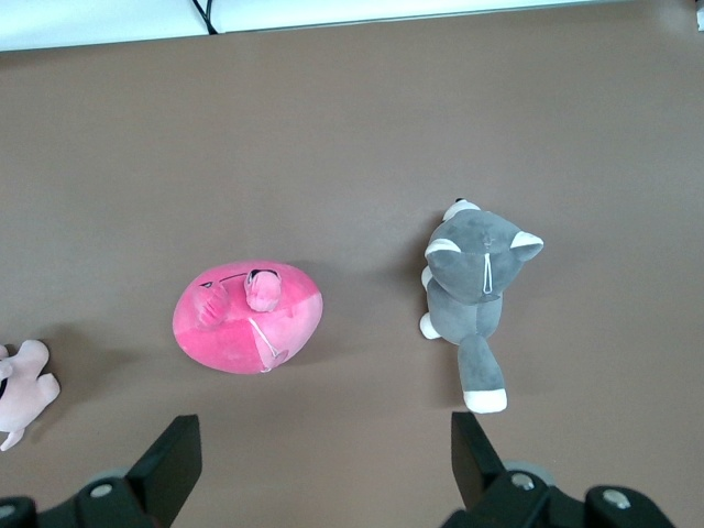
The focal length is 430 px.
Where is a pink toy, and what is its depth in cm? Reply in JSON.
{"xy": [248, 314], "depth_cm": 48.1}
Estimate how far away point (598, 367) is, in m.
0.649
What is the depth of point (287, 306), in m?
0.505
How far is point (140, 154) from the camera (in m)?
0.633
